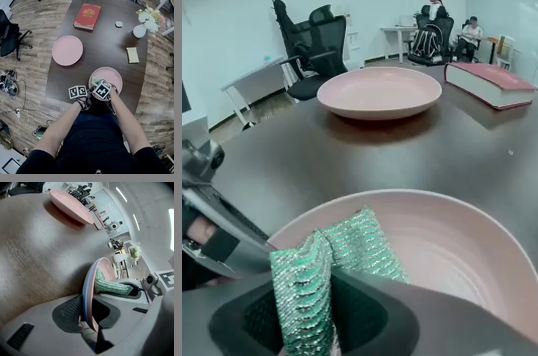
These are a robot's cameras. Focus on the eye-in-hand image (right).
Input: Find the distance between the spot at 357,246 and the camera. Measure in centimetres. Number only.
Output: 11.3
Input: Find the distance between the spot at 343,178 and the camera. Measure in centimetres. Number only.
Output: 19.7
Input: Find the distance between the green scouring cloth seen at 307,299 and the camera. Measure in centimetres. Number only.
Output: 6.5
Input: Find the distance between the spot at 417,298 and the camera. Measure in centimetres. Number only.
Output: 6.0
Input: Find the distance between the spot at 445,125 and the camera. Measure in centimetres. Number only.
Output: 25.7
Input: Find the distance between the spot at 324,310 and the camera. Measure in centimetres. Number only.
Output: 6.8
